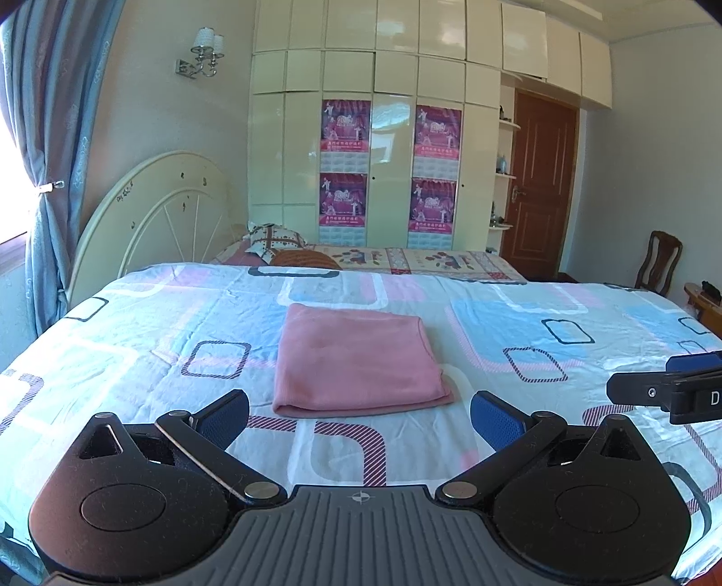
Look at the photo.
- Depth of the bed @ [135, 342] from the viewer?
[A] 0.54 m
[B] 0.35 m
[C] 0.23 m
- A
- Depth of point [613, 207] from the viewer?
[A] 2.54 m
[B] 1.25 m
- A
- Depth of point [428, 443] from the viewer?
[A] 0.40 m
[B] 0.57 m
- A
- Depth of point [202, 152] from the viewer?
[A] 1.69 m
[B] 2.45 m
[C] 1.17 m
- A
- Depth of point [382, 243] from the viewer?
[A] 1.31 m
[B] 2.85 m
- B
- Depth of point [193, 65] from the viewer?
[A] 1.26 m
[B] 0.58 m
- A
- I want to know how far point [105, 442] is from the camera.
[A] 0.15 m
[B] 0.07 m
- B
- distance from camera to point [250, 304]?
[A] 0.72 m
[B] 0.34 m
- A
